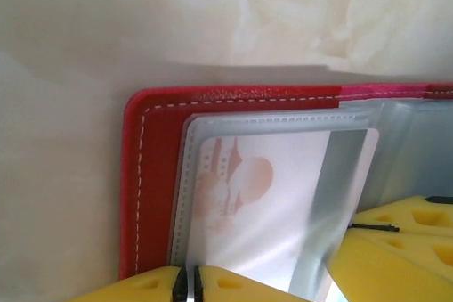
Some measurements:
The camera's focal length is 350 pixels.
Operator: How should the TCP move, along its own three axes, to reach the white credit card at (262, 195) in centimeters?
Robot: right by 2.0 centimeters, up by 2.1 centimeters and forward by 0.9 centimeters
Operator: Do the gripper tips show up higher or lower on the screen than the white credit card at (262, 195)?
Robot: lower
